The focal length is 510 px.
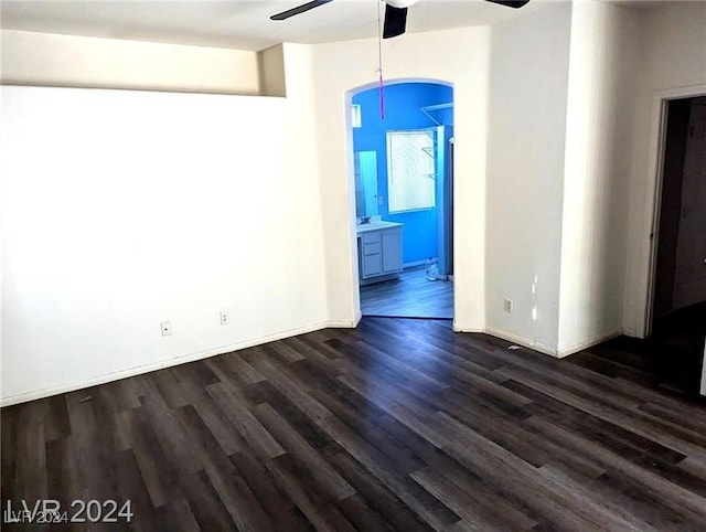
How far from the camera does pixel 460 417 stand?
326cm

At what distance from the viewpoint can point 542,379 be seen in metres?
3.75

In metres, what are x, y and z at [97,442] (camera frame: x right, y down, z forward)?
(-1.59, 1.10, 3.16)

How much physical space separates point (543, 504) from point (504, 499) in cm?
18

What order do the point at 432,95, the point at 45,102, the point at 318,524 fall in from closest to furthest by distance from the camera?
the point at 318,524 → the point at 45,102 → the point at 432,95

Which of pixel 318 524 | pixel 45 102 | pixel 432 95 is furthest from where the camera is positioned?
pixel 432 95

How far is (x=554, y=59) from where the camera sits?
372cm

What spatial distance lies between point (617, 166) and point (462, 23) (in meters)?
1.70

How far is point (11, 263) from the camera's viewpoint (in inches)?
139

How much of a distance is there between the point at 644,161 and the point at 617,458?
2.55 m

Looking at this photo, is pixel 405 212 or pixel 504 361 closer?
pixel 504 361

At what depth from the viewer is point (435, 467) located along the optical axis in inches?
109

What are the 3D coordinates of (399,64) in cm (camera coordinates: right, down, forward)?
(40, -173, 435)

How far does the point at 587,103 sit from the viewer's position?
3793 mm

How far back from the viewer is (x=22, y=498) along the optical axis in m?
2.64

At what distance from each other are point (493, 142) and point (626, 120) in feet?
3.41

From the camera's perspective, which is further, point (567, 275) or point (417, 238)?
point (417, 238)

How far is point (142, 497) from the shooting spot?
103 inches

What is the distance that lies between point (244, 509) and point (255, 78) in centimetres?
371

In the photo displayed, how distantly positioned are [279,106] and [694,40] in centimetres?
324

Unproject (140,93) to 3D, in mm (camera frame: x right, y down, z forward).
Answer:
(-1615, -1313, 3861)

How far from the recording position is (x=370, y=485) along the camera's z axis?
2.63m

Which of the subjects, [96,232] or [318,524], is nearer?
[318,524]
